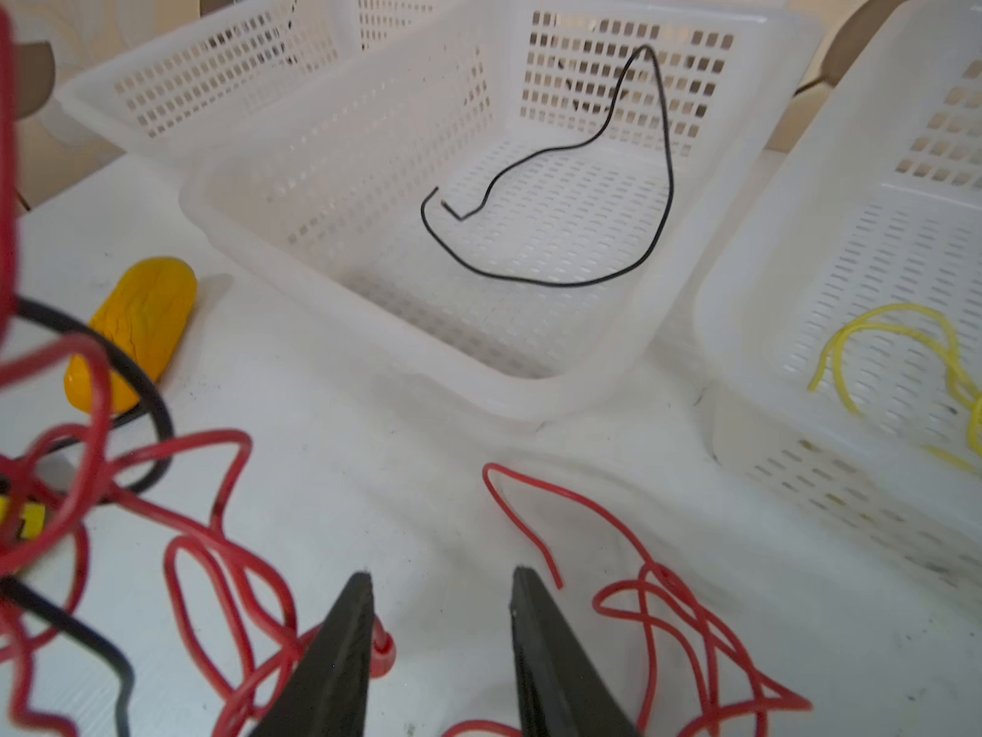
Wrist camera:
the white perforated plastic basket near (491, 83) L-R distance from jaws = Right: 5 centimetres
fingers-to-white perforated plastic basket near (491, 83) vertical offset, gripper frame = Up: 13 centimetres
